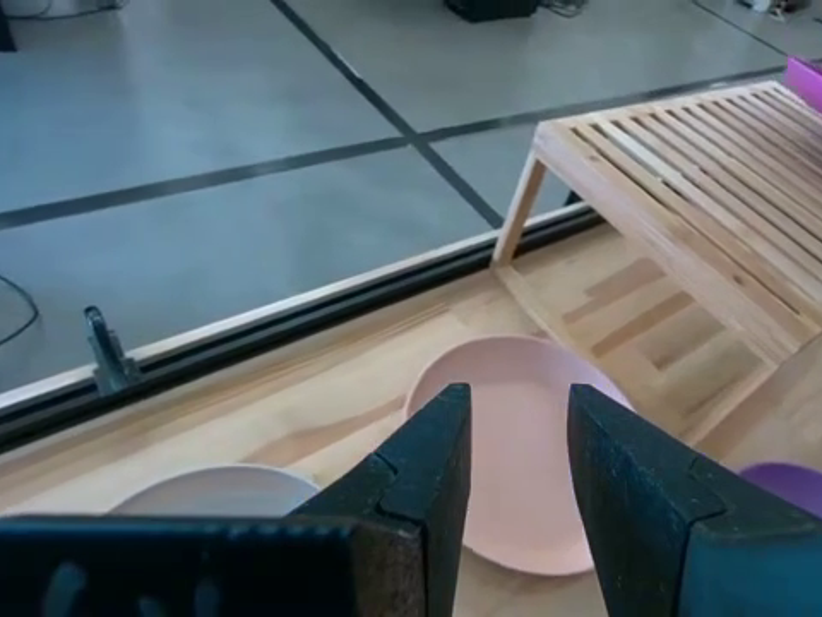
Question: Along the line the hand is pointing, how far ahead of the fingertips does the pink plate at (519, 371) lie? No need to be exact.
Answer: 35cm ahead.

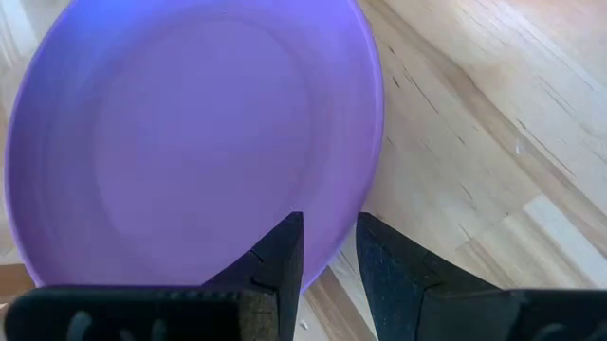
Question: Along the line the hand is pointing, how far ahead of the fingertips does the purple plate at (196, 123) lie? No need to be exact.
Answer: 7cm ahead.

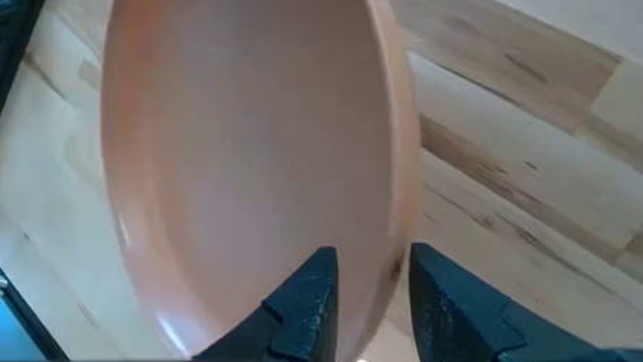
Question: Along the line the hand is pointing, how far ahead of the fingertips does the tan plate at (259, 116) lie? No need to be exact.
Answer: 8cm ahead.

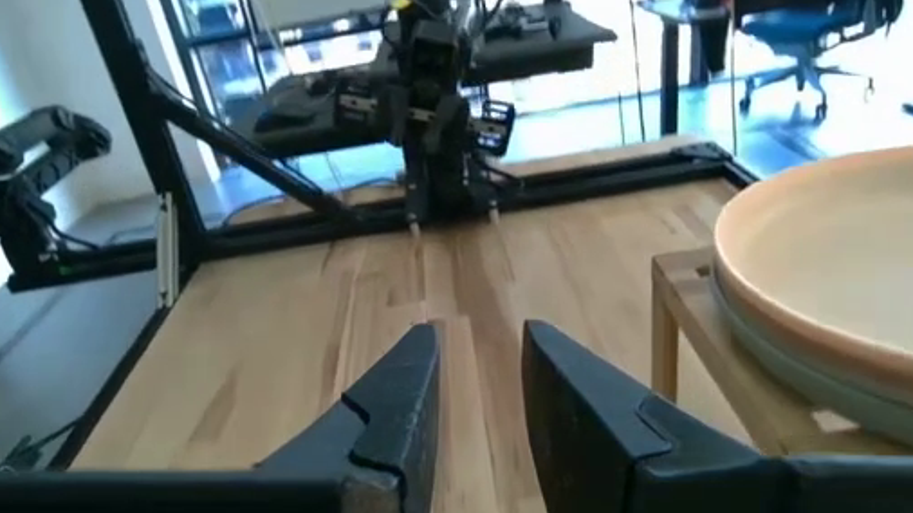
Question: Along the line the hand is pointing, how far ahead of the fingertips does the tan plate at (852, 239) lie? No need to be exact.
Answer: 18cm ahead.

